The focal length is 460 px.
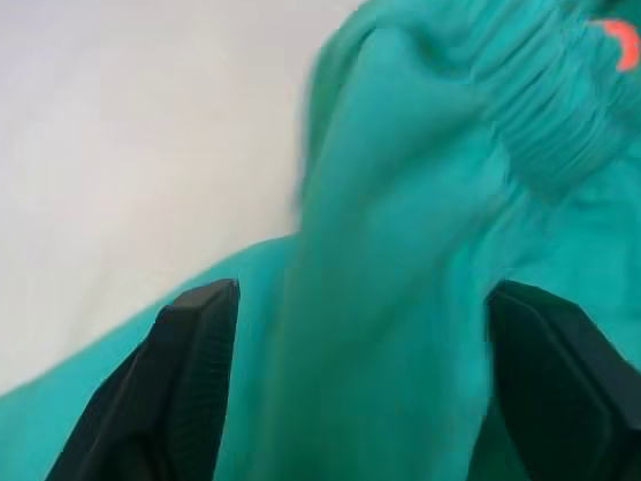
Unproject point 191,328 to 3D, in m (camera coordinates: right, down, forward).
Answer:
(-0.021, 0.015, 0.075)

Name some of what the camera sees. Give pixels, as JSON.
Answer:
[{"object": "teal-green fabric shorts", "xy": [412, 320]}]

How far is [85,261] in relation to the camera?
0.217 meters

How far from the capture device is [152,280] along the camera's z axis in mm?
209

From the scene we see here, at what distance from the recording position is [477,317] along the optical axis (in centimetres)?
9.1

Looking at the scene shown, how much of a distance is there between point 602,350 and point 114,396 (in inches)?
2.91

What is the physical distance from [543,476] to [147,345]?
68 millimetres

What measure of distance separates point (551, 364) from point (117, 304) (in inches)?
7.16

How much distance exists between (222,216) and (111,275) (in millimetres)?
60

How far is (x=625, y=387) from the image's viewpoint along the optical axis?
6.3 centimetres

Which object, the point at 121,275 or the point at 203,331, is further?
the point at 121,275

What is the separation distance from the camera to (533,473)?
0.075 metres

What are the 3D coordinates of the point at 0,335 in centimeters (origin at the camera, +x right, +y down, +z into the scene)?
(-13.7, 4.1, 19.1)

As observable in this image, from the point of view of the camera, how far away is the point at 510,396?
8.3 centimetres

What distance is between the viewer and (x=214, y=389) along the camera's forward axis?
0.266 feet

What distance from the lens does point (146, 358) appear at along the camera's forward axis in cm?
7.0

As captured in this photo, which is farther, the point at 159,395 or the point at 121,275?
the point at 121,275

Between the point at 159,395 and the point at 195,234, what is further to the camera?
the point at 195,234
